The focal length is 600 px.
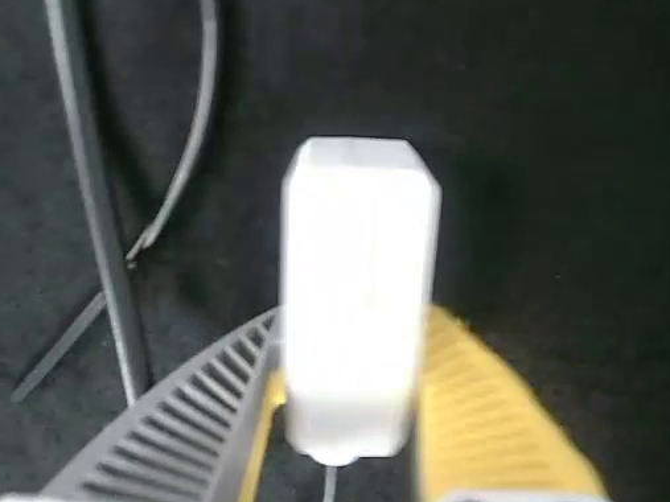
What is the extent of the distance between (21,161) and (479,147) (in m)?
0.10

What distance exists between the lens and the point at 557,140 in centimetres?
12.4

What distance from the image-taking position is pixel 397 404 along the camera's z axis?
10.9 centimetres

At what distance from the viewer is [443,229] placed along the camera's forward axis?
0.13 meters

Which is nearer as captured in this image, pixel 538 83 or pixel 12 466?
pixel 538 83

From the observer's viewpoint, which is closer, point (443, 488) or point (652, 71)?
point (443, 488)

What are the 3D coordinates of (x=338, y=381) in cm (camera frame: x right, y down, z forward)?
(0.1, 2.3, 10.8)

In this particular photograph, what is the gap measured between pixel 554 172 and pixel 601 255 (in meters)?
0.02

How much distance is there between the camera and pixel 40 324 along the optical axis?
5.60 inches

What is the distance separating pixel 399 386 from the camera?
0.11 metres

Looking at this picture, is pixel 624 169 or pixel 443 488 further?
pixel 624 169

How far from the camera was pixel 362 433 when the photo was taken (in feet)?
0.37

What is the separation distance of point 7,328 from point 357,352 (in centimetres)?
9.0

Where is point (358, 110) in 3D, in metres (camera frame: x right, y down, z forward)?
(0.005, -0.029, 0.124)

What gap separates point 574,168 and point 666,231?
2.5 cm

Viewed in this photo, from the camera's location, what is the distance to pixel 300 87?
0.12m

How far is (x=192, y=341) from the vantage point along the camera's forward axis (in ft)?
0.47

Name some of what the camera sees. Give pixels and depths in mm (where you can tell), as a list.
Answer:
- black cords (77, 123)
- white boxy two-prong plug (360, 254): 100 mm
